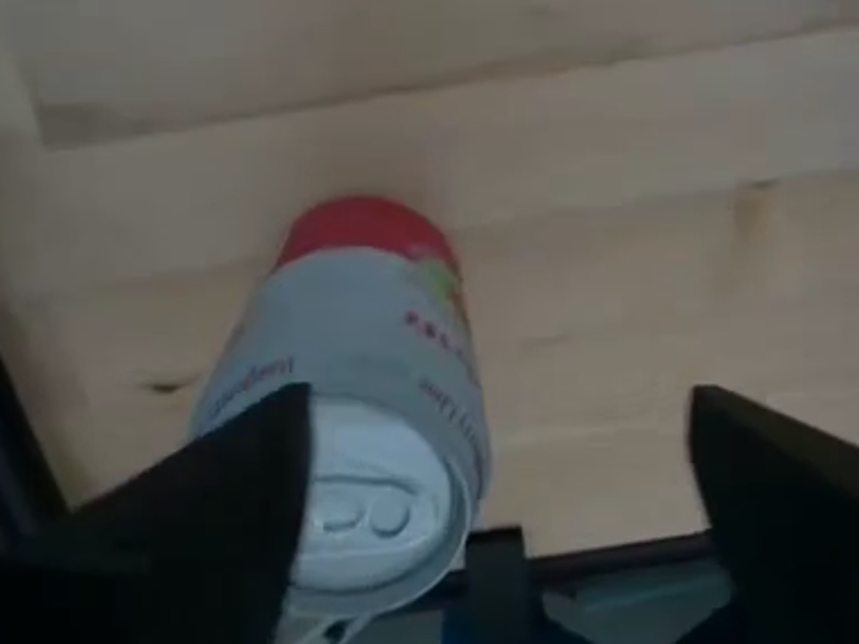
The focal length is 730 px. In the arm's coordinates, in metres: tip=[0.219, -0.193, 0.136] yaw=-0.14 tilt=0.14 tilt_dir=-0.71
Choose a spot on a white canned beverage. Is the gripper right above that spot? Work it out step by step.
White canned beverage: at (353, 326)
Going straight down, the gripper lands at: (428, 179)
Offset right in the picture: about -0.024 m
Offset up in the picture: about -0.006 m
Picture right, in the arm's axes = (cos(yaw), sin(yaw)) = (cos(-0.14), sin(-0.14)) = (0.990, -0.140)
Picture up, in the arm's axes = (-sin(yaw), cos(yaw)) = (0.140, 0.990)
Move = offset right * picture right + offset up * picture up = -0.024 * (0.990, -0.140) + (-0.006) * (0.140, 0.990) = (-0.025, -0.003) m
Target = tip + move = (0.219, -0.193) + (-0.025, -0.003) = (0.194, -0.196) m
Length of the move = sqrt((-0.025)^2 + (-0.003)^2) = 0.025 m
Lined up (within 0.02 m)? 0.025 >= 0.02, so no
